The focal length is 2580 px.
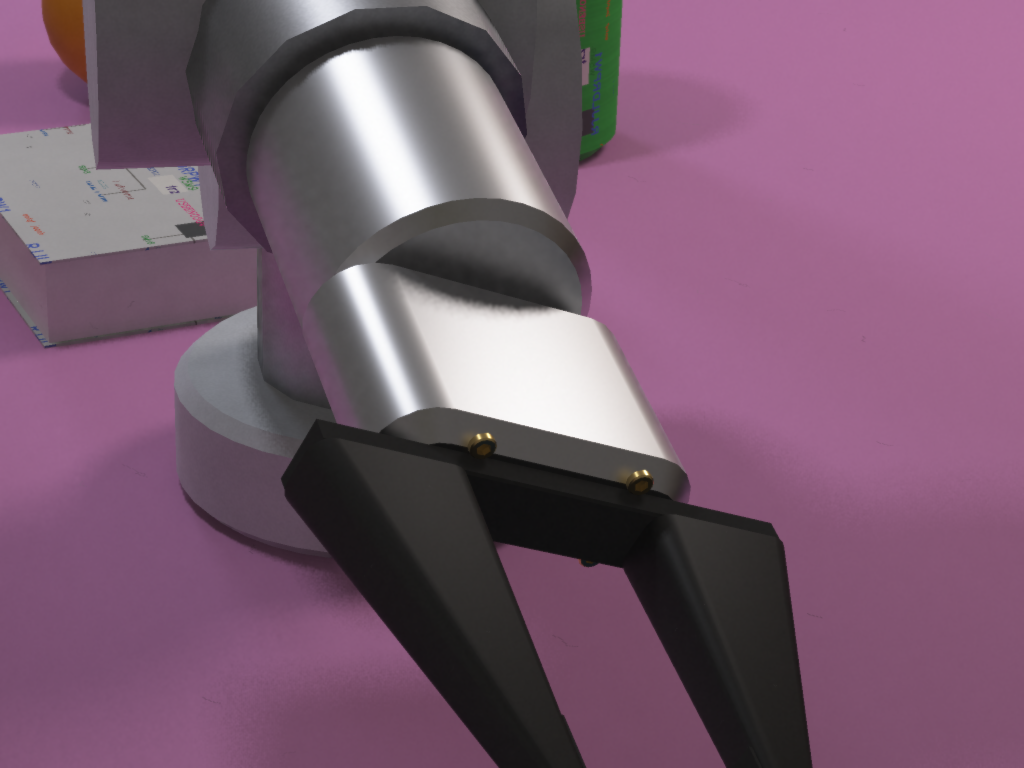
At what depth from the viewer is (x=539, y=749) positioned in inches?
15.52

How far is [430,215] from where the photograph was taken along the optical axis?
0.48 m

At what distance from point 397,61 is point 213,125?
0.04 meters

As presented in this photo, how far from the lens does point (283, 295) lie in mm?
707

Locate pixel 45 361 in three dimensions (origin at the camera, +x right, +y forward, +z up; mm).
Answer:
(-148, 817, 7)

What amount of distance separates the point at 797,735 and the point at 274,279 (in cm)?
31.1

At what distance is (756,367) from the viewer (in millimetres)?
830

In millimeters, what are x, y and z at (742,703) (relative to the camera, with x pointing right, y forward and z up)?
(39, 432, -53)

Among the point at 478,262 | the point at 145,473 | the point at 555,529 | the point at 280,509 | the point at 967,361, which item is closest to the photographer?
the point at 555,529

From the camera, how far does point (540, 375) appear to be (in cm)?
47.1

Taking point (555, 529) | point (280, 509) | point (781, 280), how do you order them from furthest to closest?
point (781, 280) → point (280, 509) → point (555, 529)

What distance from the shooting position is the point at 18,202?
0.86m

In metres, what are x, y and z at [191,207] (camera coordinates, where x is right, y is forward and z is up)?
(-0.107, 0.859, 0.059)

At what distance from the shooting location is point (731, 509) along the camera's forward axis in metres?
0.74

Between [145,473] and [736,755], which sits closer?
[736,755]

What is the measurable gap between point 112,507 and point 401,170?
0.885 feet

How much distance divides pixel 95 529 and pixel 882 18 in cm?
58.1

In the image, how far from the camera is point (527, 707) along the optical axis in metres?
0.40

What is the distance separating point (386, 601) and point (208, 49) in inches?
6.66

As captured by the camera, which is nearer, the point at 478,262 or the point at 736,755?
the point at 736,755

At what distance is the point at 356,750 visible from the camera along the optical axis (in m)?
0.62

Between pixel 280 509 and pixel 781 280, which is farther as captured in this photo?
pixel 781 280

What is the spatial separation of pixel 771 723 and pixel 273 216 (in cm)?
15.1
